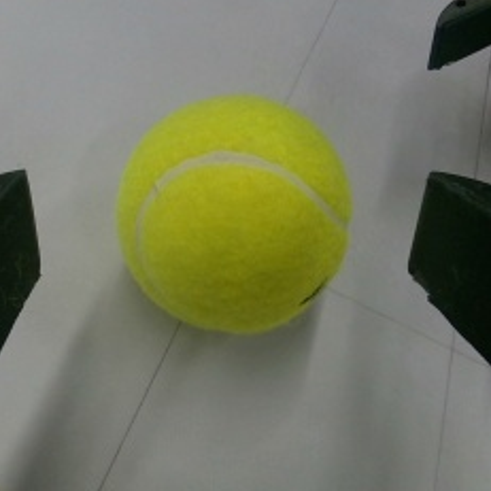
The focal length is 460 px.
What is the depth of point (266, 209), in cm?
10.3
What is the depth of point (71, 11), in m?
0.212
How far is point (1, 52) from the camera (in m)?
0.191
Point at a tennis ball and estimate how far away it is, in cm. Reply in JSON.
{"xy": [234, 207], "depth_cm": 10.3}
